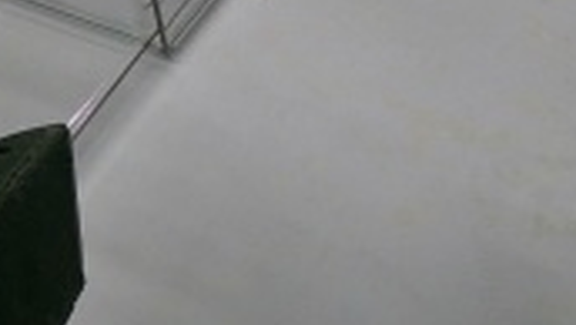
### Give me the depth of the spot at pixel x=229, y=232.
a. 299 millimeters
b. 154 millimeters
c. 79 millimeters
b.

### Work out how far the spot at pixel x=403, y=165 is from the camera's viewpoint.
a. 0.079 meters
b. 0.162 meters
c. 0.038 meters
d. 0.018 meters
b.

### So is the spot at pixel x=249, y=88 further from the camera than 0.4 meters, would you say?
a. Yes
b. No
b.

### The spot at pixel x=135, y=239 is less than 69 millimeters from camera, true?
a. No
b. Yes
a.

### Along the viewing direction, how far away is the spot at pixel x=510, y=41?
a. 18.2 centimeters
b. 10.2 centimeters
a.

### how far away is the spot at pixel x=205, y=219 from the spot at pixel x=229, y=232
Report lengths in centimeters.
0.6 centimeters

